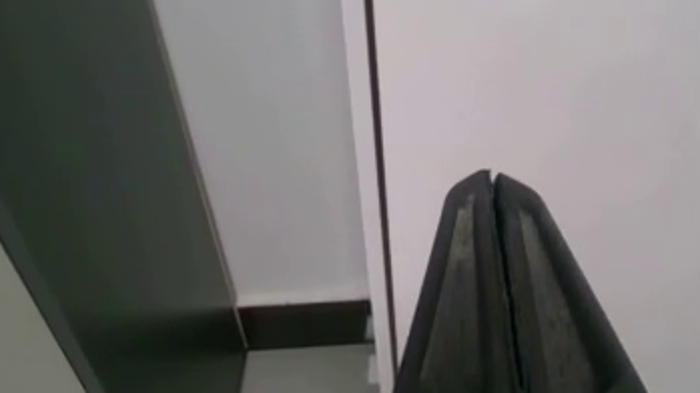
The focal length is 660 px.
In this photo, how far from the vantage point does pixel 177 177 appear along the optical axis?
60.3cm

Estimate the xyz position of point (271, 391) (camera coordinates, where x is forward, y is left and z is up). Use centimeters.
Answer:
(75.7, 8.7, -22.6)

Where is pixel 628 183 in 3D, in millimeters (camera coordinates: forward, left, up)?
(329, -148, 7)

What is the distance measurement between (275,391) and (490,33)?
0.577m

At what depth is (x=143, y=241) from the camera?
1.703ft

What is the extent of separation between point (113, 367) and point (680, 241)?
375 mm

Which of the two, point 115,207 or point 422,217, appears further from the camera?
point 115,207

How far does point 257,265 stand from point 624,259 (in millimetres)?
459

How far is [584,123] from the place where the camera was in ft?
1.011

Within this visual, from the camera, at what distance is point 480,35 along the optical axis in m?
0.284

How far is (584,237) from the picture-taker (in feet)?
1.157

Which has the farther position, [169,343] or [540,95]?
[169,343]

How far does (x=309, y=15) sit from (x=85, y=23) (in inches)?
7.27

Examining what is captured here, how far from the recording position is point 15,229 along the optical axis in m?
0.361

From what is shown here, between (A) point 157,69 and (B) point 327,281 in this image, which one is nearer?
(A) point 157,69

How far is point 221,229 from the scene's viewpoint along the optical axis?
70.7 cm

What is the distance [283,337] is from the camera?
31.42 inches

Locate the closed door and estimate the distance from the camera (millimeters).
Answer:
[642,95], 298 millimeters
